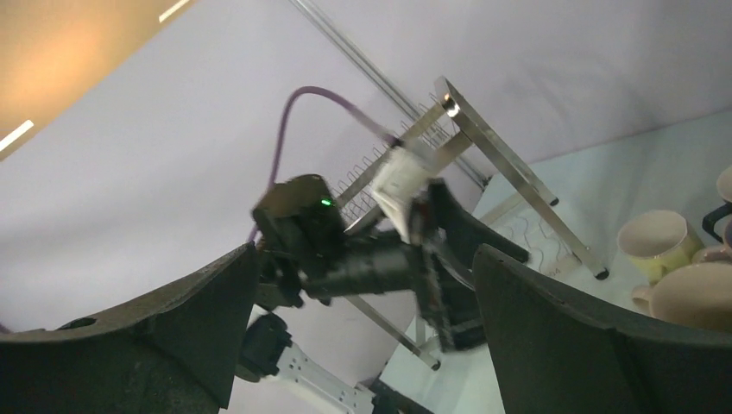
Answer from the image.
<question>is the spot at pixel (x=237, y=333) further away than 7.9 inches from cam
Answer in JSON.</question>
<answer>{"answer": false}</answer>
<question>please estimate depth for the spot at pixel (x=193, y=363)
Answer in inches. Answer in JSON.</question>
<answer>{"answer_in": 3.6}</answer>
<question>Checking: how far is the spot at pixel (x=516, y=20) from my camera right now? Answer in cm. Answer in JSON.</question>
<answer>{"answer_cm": 75.9}</answer>
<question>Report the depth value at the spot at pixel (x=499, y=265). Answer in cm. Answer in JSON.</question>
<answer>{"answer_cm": 11.8}</answer>
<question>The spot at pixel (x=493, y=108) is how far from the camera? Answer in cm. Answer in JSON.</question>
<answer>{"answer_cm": 98.0}</answer>
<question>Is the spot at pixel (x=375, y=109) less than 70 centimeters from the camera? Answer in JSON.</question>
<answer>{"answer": false}</answer>
